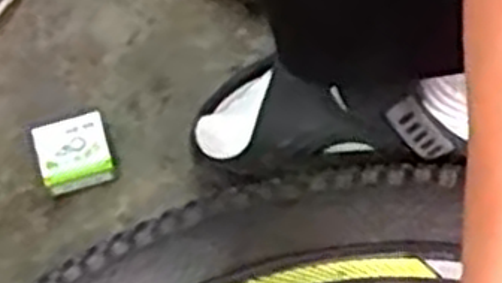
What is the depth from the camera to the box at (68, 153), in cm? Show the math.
Edges: (37, 163), (110, 143)
Real span parallel to the image plane ≈ 5.1 cm
Apparent span = √((110 − 37)² + (163 − 143)²) = 76 px
Focal length ≈ 990 px
Depth = focal length × real span ÷ apparent span = 990 × 5.1 ÷ 76 = 66.4 cm
